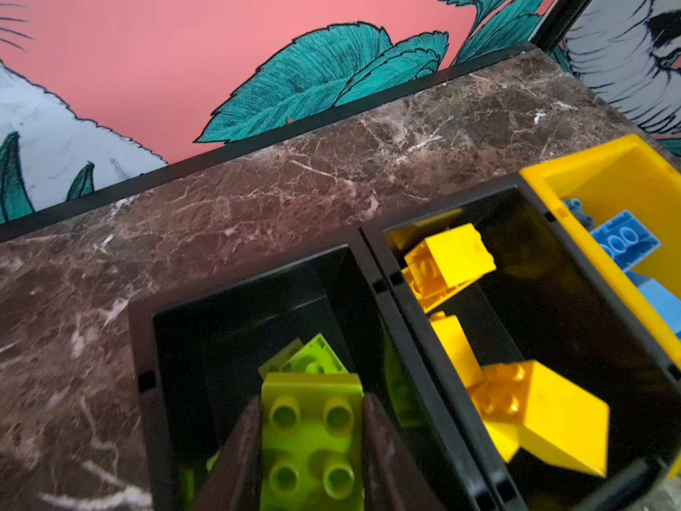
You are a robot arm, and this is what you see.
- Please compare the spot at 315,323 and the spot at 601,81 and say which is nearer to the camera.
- the spot at 315,323
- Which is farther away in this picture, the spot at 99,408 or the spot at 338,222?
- the spot at 338,222
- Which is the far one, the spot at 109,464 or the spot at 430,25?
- the spot at 430,25
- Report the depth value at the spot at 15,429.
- around 15.4 cm
